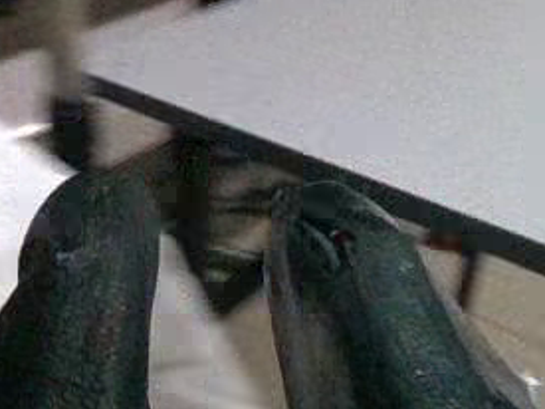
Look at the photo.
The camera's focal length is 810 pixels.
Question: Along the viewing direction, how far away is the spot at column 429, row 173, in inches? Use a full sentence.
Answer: From the lens, the spot at column 429, row 173 is about 19.6in away.

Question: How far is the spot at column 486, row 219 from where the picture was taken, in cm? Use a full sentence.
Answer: The distance from the camera to the spot at column 486, row 219 is 45.9cm.

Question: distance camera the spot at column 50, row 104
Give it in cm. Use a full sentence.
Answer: The depth of the spot at column 50, row 104 is 50.8cm.

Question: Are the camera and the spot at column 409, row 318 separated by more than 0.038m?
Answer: Yes

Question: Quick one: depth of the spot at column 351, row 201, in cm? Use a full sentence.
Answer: The distance from the camera to the spot at column 351, row 201 is 8.7cm.

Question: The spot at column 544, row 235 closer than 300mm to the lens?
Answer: No

